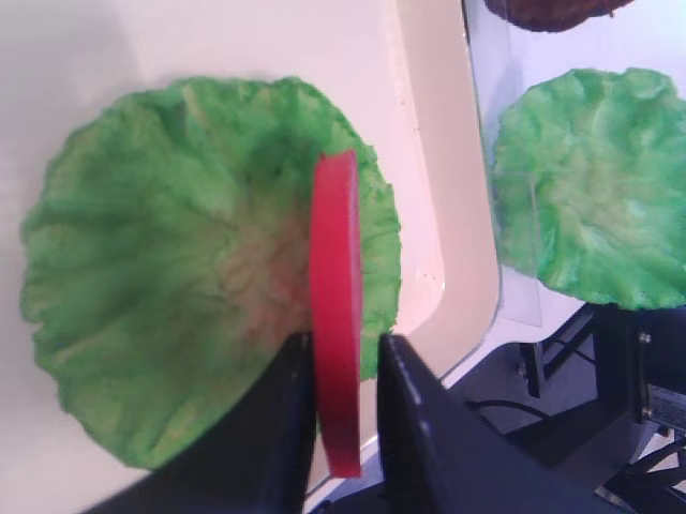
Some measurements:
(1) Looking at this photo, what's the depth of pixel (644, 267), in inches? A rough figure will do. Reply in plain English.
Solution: Pixel (644, 267) has a depth from the camera of 9 inches.
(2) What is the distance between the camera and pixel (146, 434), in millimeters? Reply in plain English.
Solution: Pixel (146, 434) lies at roughly 139 millimeters from the camera.
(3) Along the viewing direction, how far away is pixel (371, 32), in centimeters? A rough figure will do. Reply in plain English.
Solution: Looking through the camera, pixel (371, 32) is about 19 centimeters away.
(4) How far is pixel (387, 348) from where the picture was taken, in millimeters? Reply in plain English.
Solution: The distance from the camera to pixel (387, 348) is 109 millimeters.
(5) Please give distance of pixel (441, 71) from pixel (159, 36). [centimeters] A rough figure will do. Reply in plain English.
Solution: The Euclidean distance from pixel (441, 71) to pixel (159, 36) measures 11 centimeters.
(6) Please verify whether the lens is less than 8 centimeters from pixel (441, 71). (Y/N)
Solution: N
